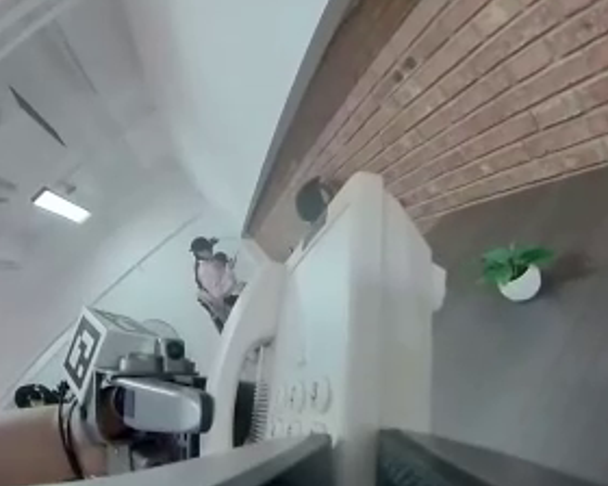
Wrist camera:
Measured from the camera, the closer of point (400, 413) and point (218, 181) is point (400, 413).
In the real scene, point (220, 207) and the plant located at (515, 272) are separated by 169.0 inches, point to point.
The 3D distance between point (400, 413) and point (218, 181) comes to 130.8 inches.
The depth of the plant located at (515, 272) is 15.5 inches.
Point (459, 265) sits 26.0 inches from the camera.
